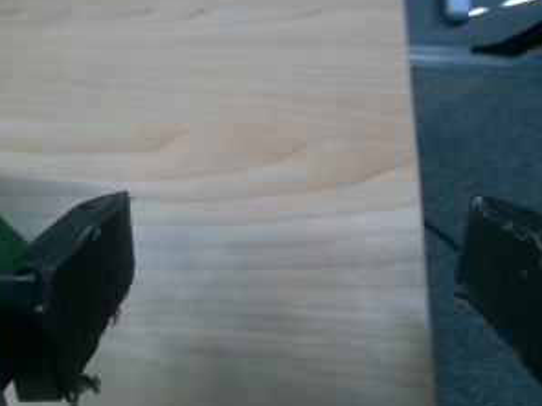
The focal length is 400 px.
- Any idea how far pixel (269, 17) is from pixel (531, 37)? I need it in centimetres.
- Around 114.0 centimetres.
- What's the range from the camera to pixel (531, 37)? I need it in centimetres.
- Looks like 105.8 centimetres.
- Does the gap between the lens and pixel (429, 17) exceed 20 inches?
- yes
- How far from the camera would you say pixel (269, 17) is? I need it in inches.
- Around 8.2 inches.
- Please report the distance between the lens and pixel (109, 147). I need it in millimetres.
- Maybe 158 millimetres.
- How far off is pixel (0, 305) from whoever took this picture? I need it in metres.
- 0.060 metres, roughly.
